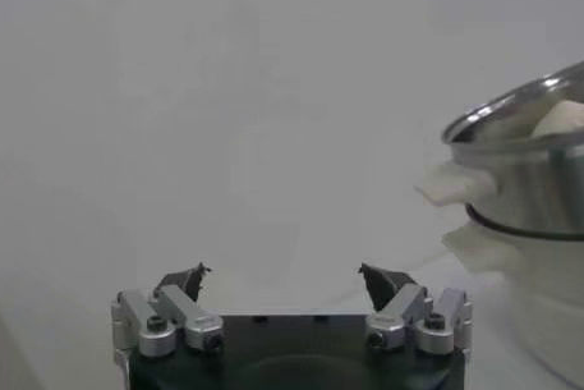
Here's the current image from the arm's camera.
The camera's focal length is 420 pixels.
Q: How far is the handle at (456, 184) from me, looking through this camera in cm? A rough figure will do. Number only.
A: 32
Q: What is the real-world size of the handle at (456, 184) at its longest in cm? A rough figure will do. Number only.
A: 6
